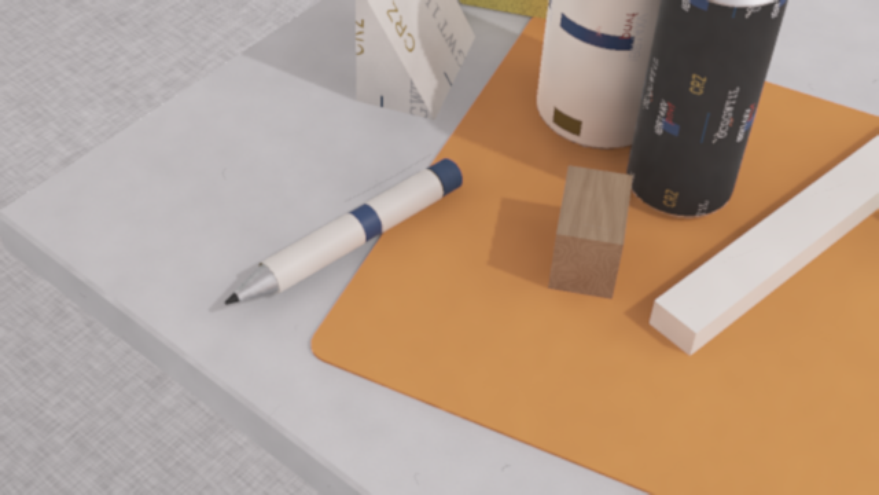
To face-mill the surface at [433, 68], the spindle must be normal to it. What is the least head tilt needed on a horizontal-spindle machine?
roughly 29 degrees
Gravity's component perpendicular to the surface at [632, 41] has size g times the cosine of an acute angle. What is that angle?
roughly 90 degrees
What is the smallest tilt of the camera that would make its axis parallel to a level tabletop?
roughly 47 degrees
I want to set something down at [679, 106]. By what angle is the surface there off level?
roughly 90 degrees
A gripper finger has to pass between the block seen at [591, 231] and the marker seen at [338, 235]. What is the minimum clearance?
roughly 50 mm
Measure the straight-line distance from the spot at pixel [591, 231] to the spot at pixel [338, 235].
roughly 115 mm
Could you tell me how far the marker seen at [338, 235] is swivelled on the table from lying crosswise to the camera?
roughly 41 degrees
